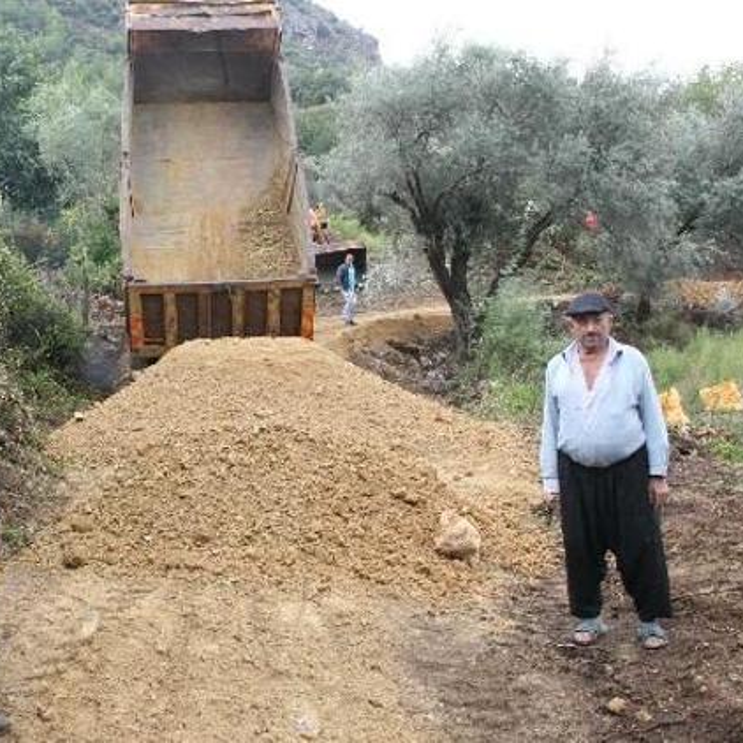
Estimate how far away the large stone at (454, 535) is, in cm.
634.4
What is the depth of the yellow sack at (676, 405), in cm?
1006.2
